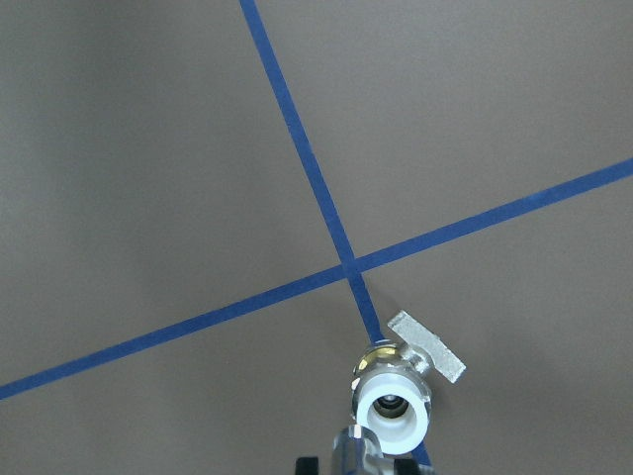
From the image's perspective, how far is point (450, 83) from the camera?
301mm

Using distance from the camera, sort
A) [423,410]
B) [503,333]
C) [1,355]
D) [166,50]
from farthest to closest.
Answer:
[1,355] > [166,50] > [503,333] > [423,410]

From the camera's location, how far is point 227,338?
1.073 feet

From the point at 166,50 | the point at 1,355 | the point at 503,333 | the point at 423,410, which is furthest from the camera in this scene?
the point at 1,355

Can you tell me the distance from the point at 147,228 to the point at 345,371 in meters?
0.176

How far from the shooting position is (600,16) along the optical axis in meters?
0.286

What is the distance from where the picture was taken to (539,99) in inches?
11.51

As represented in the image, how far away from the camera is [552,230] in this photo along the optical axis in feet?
0.960

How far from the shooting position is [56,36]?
13.56 inches

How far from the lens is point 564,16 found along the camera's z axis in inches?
11.38

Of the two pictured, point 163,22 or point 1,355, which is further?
point 1,355

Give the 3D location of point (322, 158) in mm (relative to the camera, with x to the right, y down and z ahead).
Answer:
(4, -53, 314)

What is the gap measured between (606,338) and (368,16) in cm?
26.2

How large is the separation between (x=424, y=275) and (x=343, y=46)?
165 millimetres

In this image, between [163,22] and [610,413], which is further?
[163,22]

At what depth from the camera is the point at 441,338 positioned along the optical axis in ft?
0.997

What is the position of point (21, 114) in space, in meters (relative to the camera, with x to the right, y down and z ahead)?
(-0.227, -0.094, 0.350)

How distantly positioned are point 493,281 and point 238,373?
7.34 inches

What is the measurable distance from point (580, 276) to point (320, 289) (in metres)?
0.168

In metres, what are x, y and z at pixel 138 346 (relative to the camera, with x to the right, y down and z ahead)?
(-0.131, 0.082, 0.338)

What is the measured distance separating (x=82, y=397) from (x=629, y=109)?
0.429 meters

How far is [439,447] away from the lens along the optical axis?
305mm

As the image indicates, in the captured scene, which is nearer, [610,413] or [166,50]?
[610,413]
